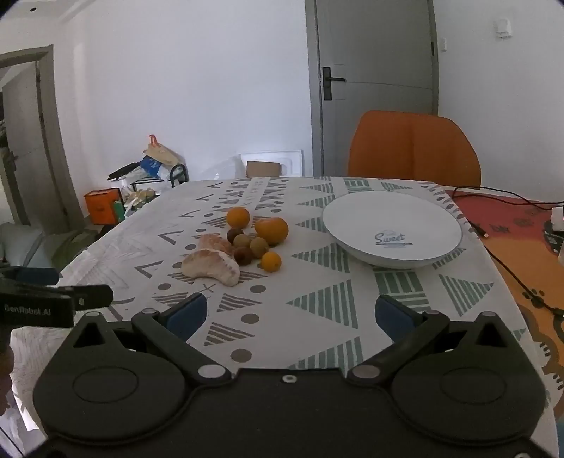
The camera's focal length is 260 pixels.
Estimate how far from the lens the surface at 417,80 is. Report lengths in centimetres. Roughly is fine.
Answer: Maybe 137 centimetres.
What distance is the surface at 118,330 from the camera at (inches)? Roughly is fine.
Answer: The camera is 3 inches from the surface at 118,330.
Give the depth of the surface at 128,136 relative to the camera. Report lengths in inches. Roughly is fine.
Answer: The camera is 72 inches from the surface at 128,136.
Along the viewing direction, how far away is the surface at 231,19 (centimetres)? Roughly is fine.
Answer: 132 centimetres, roughly.
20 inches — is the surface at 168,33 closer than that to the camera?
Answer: no
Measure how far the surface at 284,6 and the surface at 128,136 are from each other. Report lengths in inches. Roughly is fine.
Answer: I get 63 inches.
